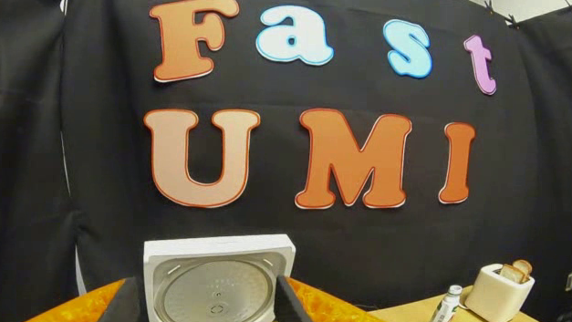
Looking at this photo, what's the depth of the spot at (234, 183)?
0.820m
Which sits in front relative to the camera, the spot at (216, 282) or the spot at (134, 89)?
the spot at (216, 282)
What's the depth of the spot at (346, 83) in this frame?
0.852m
